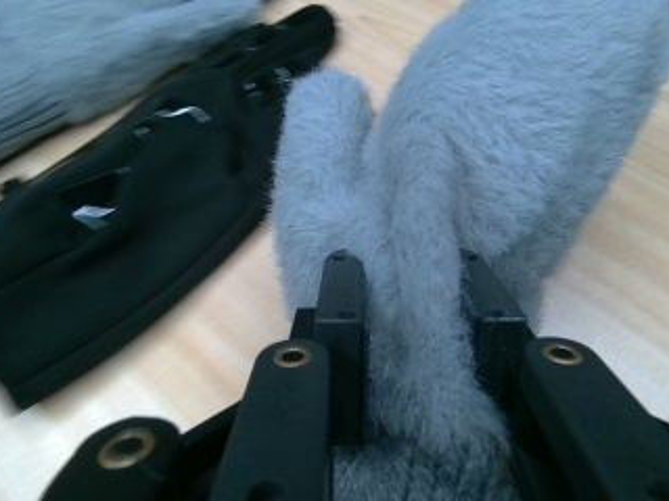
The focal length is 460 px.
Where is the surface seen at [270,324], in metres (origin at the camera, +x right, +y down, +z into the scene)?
(-0.023, 0.027, 0.169)

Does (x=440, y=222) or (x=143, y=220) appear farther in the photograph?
(x=143, y=220)

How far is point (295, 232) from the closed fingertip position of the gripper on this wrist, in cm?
3.0

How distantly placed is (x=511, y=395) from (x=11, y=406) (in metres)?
0.164

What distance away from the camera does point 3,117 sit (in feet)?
0.687

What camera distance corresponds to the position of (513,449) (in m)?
0.072

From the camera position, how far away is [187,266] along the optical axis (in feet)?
0.582

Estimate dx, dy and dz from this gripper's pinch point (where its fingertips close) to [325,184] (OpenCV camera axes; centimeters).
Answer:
(-1.8, -2.4, 1.2)

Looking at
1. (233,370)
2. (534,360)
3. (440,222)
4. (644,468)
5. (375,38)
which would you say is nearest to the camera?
(644,468)

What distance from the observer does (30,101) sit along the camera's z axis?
21.3cm

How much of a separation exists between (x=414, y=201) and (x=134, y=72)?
18.9 centimetres

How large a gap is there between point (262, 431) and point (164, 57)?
0.225m

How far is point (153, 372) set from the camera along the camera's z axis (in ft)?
0.539

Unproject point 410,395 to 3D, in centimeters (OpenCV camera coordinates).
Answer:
(1.4, 2.7, 8.3)

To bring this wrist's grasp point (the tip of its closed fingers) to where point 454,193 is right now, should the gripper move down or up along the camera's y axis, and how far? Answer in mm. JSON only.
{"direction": "up", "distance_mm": 19}

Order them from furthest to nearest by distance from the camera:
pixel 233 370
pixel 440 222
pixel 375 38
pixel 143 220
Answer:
pixel 375 38
pixel 143 220
pixel 233 370
pixel 440 222

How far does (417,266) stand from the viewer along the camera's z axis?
9.2cm

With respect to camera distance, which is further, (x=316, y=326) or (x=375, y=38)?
(x=375, y=38)

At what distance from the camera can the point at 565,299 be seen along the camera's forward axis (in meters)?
0.162

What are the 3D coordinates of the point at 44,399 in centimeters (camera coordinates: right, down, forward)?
(-10.0, 5.2, 16.3)

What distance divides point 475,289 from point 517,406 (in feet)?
0.074

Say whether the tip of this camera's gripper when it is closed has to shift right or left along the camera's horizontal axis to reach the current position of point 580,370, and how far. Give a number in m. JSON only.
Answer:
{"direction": "right", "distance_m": 0.021}

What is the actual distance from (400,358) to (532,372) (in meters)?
0.027

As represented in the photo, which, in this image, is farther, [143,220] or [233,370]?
[143,220]

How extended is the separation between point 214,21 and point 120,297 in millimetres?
151

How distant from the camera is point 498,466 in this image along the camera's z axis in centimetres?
7.3

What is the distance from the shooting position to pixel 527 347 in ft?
0.237
